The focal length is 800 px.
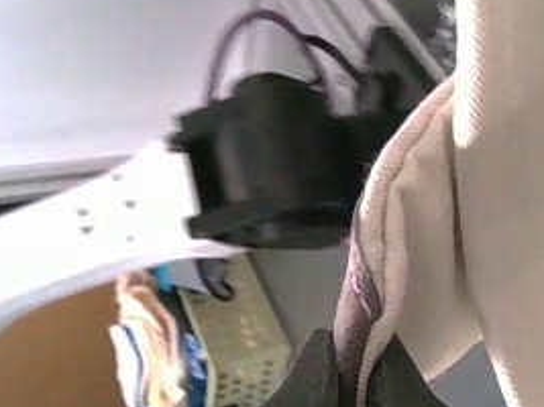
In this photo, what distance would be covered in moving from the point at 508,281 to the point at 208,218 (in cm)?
26.7

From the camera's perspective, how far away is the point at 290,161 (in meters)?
0.402

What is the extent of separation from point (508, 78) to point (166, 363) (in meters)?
0.670

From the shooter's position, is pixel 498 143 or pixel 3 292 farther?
pixel 3 292

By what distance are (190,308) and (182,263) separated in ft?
0.184

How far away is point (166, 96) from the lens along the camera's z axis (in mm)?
778

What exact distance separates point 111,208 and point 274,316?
370 millimetres

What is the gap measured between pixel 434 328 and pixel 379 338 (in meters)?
0.026

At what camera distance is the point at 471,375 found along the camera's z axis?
472mm

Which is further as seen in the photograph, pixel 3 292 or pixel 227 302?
pixel 227 302

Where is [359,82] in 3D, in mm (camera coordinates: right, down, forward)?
(61, -83, 550)

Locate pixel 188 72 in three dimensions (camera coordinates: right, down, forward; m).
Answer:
(-0.076, -0.122, 0.770)

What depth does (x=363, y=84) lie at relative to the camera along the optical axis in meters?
0.541

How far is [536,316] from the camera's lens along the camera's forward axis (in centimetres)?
15.9

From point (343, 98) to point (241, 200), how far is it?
0.217 metres

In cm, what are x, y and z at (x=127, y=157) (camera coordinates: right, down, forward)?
(-13.9, -4.4, 80.7)

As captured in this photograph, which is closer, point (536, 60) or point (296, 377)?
point (296, 377)

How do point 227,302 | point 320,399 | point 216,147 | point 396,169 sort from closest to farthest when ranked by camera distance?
point 320,399
point 396,169
point 216,147
point 227,302

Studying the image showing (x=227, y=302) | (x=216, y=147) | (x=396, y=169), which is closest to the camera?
(x=396, y=169)

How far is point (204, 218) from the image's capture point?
0.409m

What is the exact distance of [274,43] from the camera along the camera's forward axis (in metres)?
0.701

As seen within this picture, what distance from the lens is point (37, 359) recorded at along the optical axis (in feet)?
4.008

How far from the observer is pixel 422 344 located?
0.462 feet
